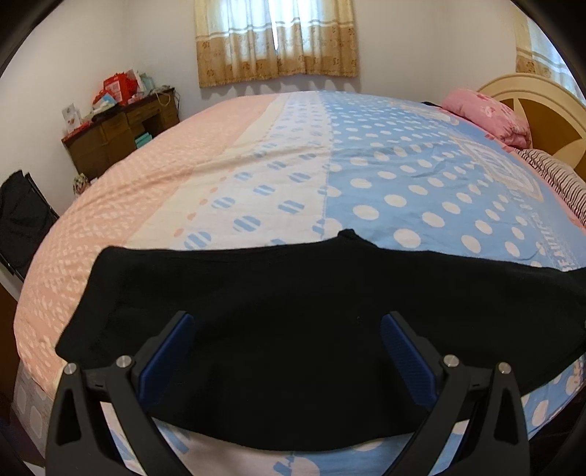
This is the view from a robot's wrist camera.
Prompt: Where in the image do you see a cluttered wooden dresser, and how far from the camera (in inches)?
Response: (117, 128), 46.3 inches

Prompt: the depth at point (152, 324) in inches?
Response: 5.6 inches

